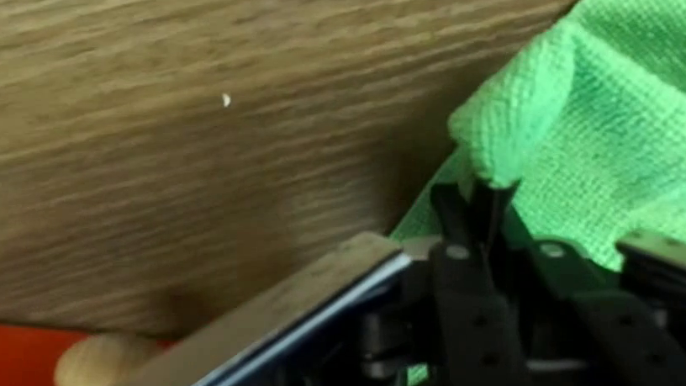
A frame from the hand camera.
depth gap the surface at (651, 56) vs the surface at (406, 296) - 2.3 inches
the towel at (674, 134) camera range - 6.2 inches
the surface at (473, 17) distance to camera - 7.0 inches
camera range to the surface at (213, 16) - 6.6 inches
the surface at (267, 185) range from camera - 7.3 inches
